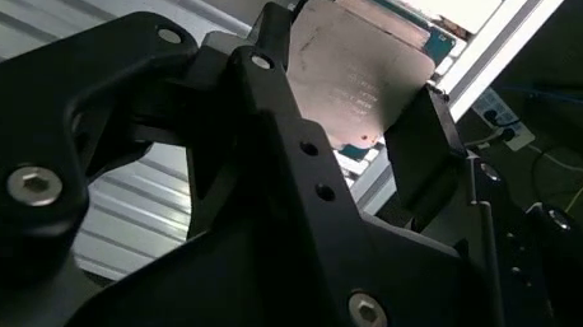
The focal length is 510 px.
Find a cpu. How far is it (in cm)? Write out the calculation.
Location: (357, 75)
Opposite edges: (294, 18), (404, 108)
Span in pixels = sqrt((404 - 294)**2 + (108 - 18)**2) = 142 px
Real span ~ 4.4 cm
Distance = focal length * real span / span in pixels = 510 * 4.4 / 142 = 15.8 cm
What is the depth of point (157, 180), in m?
0.457
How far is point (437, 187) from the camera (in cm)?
13.1
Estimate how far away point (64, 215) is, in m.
0.061
